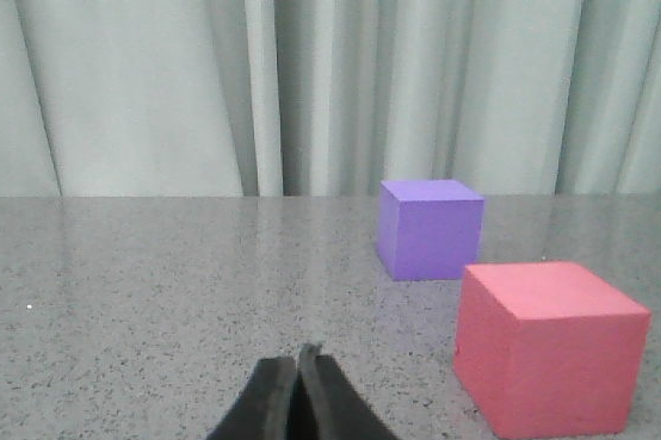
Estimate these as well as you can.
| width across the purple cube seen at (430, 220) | 7.8 cm. |
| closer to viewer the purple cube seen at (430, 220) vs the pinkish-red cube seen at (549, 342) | The pinkish-red cube. |
